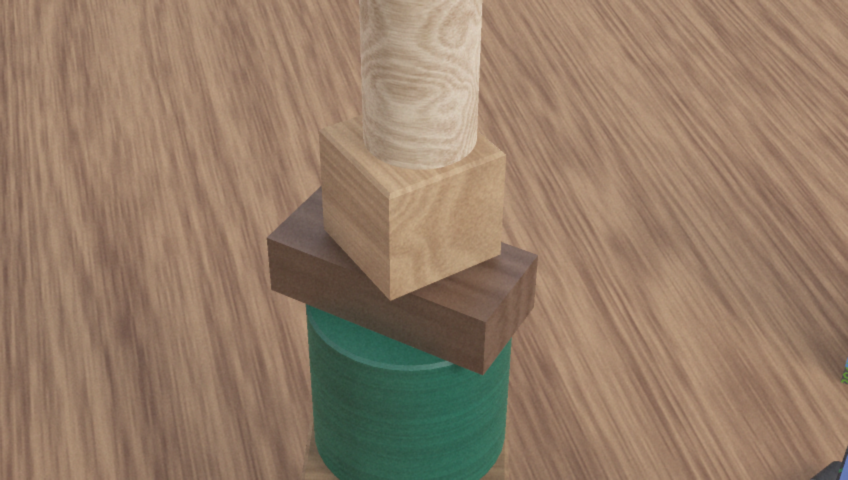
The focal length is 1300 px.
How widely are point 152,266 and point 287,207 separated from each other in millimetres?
67

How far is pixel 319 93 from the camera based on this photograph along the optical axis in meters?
0.643

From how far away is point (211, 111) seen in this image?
0.630 m

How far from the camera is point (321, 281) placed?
344 millimetres

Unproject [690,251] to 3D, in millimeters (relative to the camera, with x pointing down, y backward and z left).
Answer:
(5, -551, -113)

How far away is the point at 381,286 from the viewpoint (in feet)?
1.070

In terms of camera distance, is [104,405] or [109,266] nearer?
[104,405]

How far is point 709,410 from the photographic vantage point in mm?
480

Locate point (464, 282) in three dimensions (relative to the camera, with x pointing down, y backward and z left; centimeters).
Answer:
(1.1, -33.2, -1.0)

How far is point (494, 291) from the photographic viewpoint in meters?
0.329

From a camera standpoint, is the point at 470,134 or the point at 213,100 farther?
the point at 213,100

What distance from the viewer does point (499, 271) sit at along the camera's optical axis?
335 mm

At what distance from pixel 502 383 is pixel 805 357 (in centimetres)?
18.9

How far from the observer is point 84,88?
64.5 cm

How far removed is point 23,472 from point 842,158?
386mm

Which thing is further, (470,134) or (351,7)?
(351,7)

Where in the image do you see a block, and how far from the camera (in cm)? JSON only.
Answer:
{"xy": [410, 210], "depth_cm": 31.0}

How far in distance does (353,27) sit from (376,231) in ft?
1.290
